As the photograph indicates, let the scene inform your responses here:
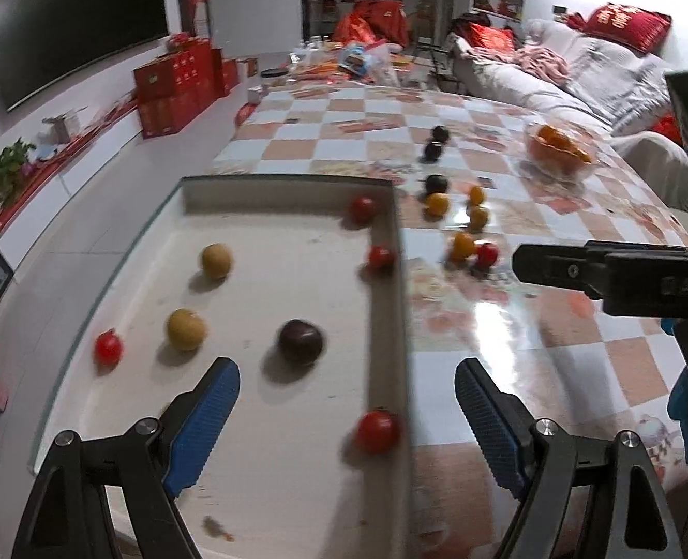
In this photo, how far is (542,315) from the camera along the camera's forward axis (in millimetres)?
215

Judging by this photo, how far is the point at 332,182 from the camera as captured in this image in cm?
27.5

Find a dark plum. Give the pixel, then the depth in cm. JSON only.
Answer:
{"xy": [299, 341], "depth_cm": 17.1}

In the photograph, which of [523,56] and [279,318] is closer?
[279,318]

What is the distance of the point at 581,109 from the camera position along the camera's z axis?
98.2 cm

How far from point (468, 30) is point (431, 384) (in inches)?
119.82

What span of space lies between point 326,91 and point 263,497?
2.139 ft

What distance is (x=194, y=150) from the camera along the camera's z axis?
162.2cm

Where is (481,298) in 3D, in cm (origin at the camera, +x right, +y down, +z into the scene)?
(10.5, 1.4, 22.7)

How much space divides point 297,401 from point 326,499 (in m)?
0.058

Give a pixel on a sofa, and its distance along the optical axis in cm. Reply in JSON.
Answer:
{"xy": [577, 77], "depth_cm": 130.3}

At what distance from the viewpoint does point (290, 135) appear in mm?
417

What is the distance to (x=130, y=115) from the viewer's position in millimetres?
1607

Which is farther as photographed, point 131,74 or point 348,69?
point 131,74

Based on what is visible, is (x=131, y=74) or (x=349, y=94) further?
(x=131, y=74)

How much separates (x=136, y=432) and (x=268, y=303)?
0.150 metres

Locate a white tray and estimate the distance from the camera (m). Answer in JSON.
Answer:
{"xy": [387, 315], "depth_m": 0.209}

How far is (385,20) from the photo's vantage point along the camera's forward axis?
1.981m

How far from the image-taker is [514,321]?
212mm

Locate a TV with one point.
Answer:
(75, 20)

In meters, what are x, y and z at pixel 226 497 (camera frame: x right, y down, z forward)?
(-0.060, 0.111, 0.127)
